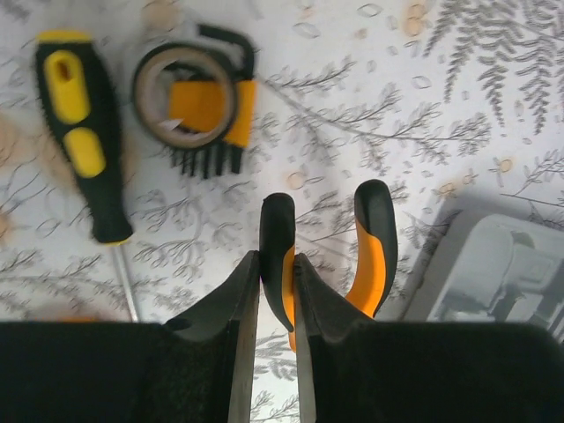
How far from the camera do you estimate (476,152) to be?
200mm

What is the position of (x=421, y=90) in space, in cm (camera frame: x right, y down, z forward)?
(7.2, -6.5, 17.7)

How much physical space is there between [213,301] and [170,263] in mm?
94

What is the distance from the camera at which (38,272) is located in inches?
6.31

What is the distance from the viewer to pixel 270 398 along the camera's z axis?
0.229m

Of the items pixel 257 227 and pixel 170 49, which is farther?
pixel 257 227

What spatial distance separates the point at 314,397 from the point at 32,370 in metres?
0.047

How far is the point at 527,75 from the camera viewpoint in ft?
0.623

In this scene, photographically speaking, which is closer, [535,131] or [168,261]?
[168,261]

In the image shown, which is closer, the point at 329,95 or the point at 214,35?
the point at 214,35

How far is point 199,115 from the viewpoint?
0.480ft

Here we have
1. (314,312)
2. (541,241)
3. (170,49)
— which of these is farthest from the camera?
(541,241)

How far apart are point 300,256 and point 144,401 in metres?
0.107

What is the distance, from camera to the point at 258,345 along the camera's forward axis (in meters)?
0.210

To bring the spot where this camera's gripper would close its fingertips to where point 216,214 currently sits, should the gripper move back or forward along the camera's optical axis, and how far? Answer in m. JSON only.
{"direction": "forward", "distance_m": 0.023}

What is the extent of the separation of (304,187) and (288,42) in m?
0.069

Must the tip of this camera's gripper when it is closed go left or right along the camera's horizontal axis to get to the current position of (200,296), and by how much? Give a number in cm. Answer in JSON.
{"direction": "left", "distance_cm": 4.2}

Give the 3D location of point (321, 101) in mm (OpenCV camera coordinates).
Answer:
(18, -55, 166)

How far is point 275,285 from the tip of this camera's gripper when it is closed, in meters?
0.017

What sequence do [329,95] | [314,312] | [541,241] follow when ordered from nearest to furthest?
1. [314,312]
2. [329,95]
3. [541,241]

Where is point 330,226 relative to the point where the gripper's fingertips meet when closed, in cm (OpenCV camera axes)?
(3.0, -1.3, 4.3)

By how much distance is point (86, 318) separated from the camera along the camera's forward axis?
174mm

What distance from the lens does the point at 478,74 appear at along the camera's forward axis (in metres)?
0.182

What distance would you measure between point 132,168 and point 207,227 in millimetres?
45

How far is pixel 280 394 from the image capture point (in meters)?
0.230

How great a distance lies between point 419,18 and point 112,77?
143mm

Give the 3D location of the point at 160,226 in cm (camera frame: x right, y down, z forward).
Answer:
(-6.0, 0.5, 16.8)
